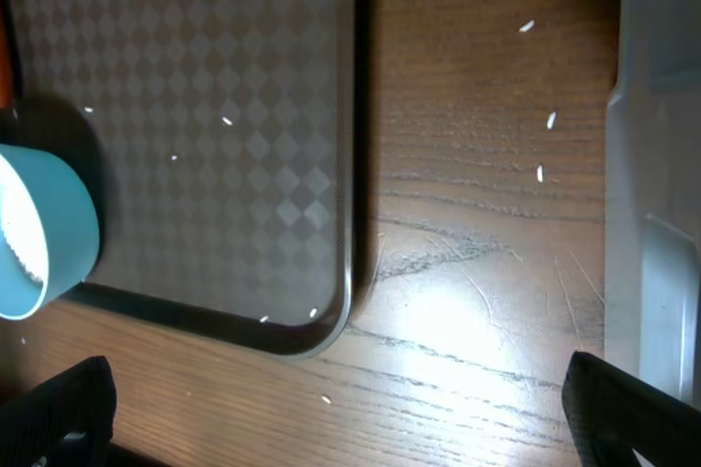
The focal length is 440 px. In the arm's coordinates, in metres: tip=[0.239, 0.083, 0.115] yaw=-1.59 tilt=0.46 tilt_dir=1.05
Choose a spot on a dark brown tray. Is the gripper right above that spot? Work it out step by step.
Dark brown tray: at (203, 75)
Going straight down, the gripper lands at: (453, 252)
Error right in the image ~ -0.141 m
Error up in the image ~ 0.087 m
Image right, in the arm's axes = (cos(yaw), sin(yaw)) = (cos(-1.59), sin(-1.59)) = (-0.019, -1.000)
Image up, in the arm's axes = (-sin(yaw), cos(yaw)) = (1.000, -0.019)
Move = error right * image right + error up * image up = -0.141 * (-0.019, -1.000) + 0.087 * (1.000, -0.019) = (0.090, 0.139) m
New position = tip + move = (0.239, 0.083) + (0.090, 0.139) = (0.329, 0.222) m
Length of the move = sqrt(0.090**2 + 0.139**2) = 0.166 m
Lined up (within 0.02 m)? 0.166 >= 0.02, so no
